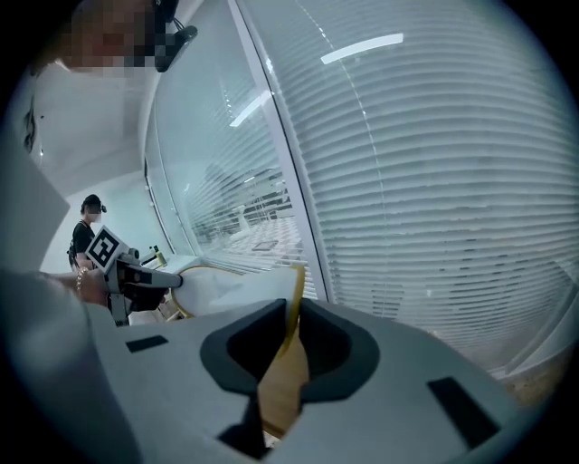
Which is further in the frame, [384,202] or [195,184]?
[195,184]

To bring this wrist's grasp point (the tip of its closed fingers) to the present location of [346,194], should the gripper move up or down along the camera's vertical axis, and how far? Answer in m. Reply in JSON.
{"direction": "up", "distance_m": 0.131}

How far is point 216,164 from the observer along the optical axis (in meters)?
0.440

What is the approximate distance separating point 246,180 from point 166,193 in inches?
41.33

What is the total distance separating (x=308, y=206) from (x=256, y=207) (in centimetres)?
18.3

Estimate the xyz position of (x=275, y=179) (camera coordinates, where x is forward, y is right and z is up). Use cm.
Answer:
(34.4, -4.4, 13.7)

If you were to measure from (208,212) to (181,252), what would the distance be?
101.8 cm

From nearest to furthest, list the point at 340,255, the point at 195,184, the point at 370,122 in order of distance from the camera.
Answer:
the point at 370,122
the point at 340,255
the point at 195,184

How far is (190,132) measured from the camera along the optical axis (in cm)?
45.6

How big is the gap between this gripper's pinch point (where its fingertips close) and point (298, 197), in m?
0.243

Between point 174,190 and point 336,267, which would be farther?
point 174,190

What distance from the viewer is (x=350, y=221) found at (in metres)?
0.284

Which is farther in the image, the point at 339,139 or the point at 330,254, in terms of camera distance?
the point at 330,254

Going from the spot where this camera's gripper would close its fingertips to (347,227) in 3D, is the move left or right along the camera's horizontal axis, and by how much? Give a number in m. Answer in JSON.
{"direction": "right", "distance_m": 0.131}

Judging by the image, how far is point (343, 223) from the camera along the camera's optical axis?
29.4 centimetres

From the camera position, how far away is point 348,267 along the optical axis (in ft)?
1.073

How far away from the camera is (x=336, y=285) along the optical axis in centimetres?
36.4

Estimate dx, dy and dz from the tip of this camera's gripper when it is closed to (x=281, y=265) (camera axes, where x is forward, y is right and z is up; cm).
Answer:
(36.2, -2.9, -6.6)

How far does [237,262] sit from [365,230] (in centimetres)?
57.8

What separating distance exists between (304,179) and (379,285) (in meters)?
0.319

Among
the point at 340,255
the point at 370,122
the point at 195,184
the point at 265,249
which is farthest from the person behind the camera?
the point at 195,184

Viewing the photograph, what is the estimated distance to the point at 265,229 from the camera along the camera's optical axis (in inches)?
17.28

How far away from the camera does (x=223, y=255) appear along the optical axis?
68.7 centimetres

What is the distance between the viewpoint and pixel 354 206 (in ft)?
0.879

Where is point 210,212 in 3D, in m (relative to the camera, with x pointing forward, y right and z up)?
(0.590, -0.389, 0.093)

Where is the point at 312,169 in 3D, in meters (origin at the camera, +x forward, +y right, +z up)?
(0.282, 0.045, 0.138)

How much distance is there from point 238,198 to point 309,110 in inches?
13.51
